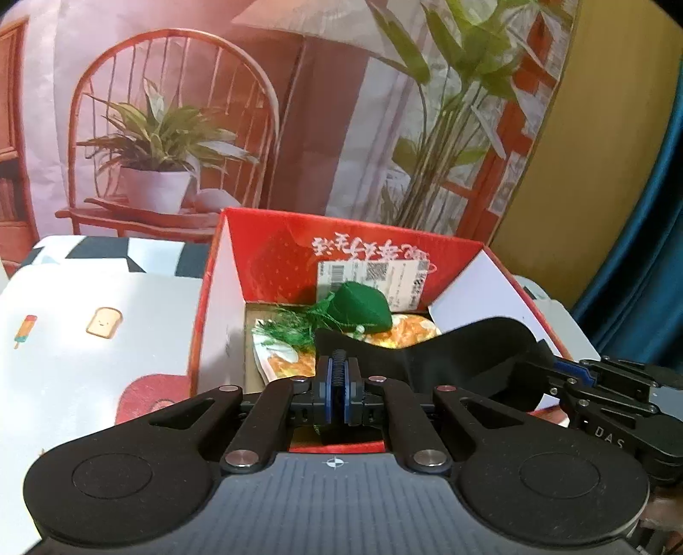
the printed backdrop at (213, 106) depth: 426 millimeters
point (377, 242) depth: 331 millimeters
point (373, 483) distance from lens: 53 millimeters
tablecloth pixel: (86, 308)
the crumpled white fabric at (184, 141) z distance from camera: not in view
